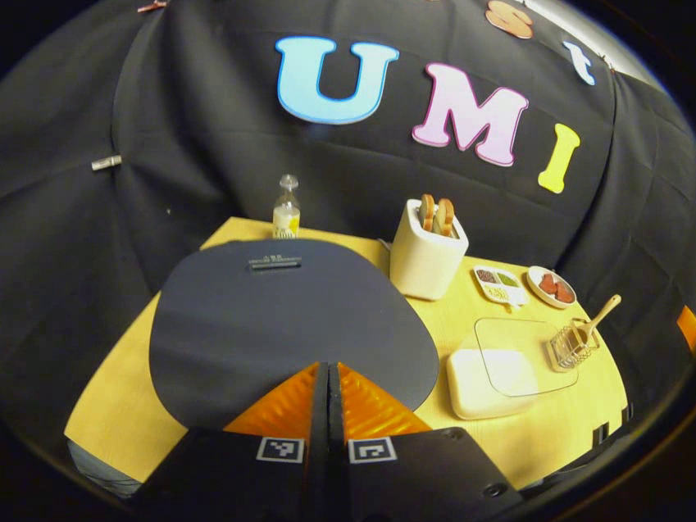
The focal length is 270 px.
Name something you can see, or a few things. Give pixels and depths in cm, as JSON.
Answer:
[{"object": "dark rice cooker", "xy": [287, 323], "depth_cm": 17.9}]

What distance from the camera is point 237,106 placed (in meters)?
0.557

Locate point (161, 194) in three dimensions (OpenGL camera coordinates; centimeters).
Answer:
(-61.3, 24.7, -67.8)

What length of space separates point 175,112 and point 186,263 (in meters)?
0.697

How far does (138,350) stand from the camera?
0.296m

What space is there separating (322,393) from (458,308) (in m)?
0.518

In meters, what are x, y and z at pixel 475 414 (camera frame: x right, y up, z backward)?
(0.200, -0.265, -0.299)

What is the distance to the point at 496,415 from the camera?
11.79 inches

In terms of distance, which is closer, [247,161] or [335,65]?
[335,65]

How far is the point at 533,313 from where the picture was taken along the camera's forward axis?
56.3cm

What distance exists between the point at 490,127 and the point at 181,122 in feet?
3.102

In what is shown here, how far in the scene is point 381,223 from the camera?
32.49 inches

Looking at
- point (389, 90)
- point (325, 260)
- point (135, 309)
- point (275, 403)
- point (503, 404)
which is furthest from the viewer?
point (135, 309)

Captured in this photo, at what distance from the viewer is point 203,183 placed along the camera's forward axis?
27.41 inches

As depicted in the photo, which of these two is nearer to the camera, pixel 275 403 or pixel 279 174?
pixel 275 403

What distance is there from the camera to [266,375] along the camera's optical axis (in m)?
0.143

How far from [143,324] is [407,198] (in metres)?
0.776

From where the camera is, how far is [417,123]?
0.635 m
